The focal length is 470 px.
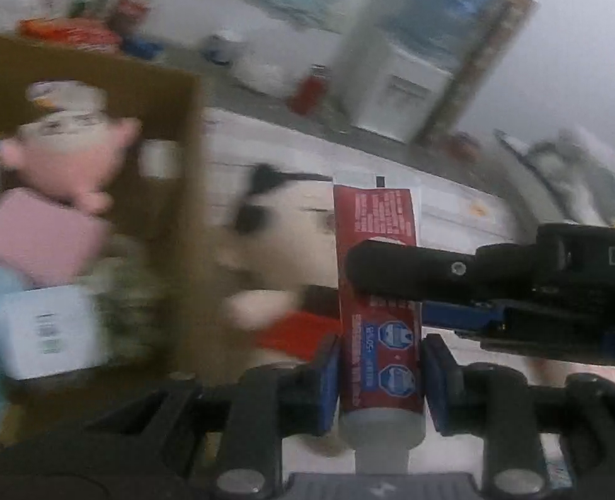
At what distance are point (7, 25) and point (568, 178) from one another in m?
1.563

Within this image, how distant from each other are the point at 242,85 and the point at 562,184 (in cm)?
129.2

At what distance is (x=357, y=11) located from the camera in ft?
5.667

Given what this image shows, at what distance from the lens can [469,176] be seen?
78.74 inches

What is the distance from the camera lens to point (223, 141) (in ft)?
1.916

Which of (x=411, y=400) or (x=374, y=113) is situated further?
(x=374, y=113)

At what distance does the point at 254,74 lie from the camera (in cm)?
165.9

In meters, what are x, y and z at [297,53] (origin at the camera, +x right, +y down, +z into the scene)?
(-0.058, -0.797, 1.810)

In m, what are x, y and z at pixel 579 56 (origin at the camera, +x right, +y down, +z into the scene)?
(1.298, -0.955, 1.883)

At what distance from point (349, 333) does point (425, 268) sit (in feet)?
0.111

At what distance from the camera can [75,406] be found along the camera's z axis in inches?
11.09

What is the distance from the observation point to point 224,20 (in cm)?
168.8

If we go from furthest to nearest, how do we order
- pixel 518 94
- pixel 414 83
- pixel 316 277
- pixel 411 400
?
pixel 518 94 → pixel 414 83 → pixel 316 277 → pixel 411 400

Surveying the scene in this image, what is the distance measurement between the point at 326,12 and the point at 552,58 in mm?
1100

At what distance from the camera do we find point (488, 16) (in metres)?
1.607

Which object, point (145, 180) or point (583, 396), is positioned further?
point (145, 180)

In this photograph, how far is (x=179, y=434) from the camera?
0.081m

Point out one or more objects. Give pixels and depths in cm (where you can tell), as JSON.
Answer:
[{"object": "red toothpaste tube", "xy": [383, 337], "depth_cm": 15.1}, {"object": "white packet", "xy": [49, 333], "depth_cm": 26.1}, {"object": "open cardboard box", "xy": [175, 133]}]
